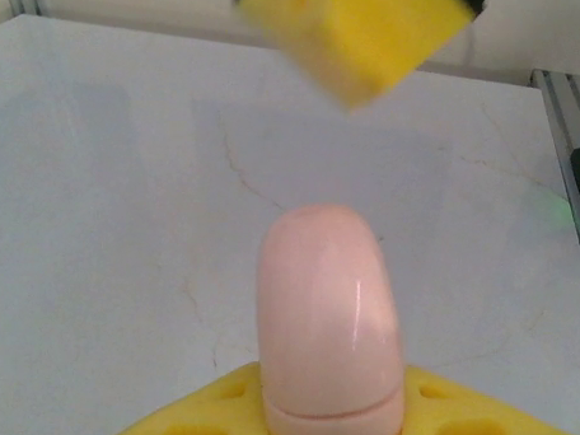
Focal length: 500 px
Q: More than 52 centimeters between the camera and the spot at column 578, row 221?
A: No
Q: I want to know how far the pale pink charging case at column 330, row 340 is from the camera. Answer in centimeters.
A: 6.3 centimeters
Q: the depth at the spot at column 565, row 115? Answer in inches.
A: 20.7 inches
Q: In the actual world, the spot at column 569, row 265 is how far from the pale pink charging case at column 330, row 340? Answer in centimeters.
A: 34.6 centimeters
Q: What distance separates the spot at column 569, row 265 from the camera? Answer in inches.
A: 13.6 inches
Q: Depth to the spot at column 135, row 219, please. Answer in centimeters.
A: 38.1 centimeters
